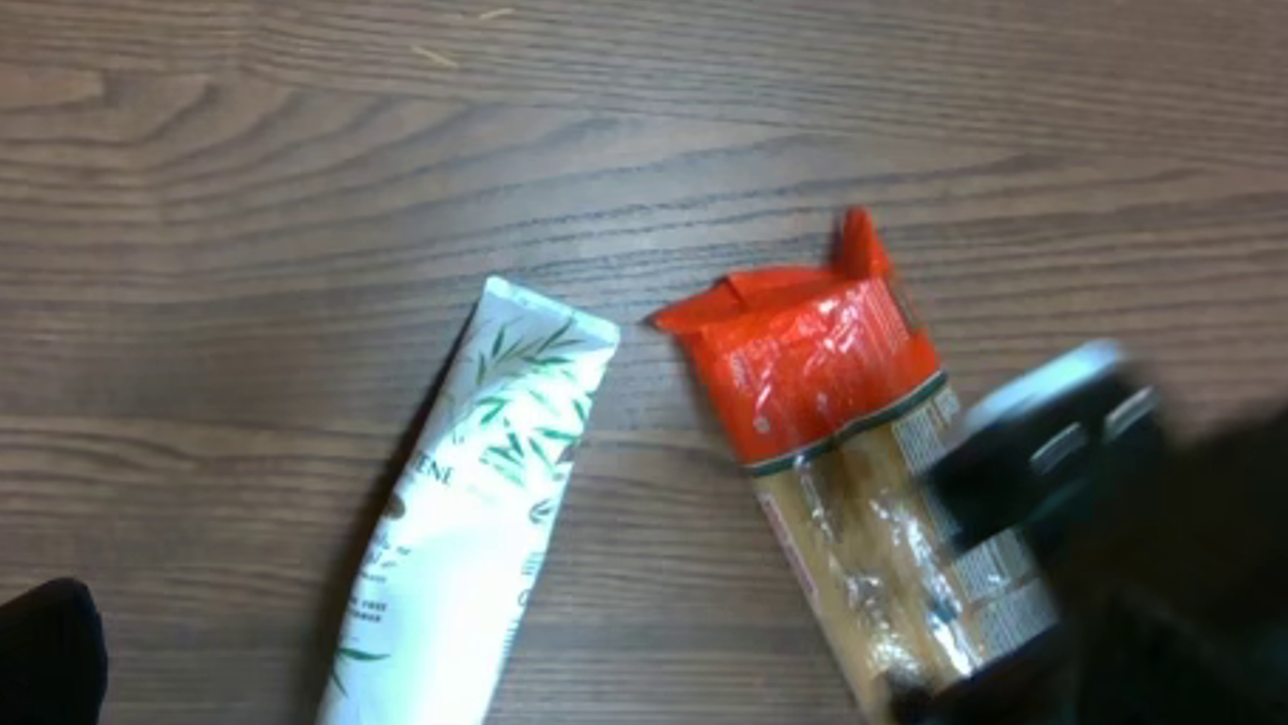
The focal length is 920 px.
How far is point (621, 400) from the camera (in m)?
0.35
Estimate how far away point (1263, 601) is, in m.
0.12
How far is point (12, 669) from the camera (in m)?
0.08
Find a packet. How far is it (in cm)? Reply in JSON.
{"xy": [454, 556], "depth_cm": 29.2}
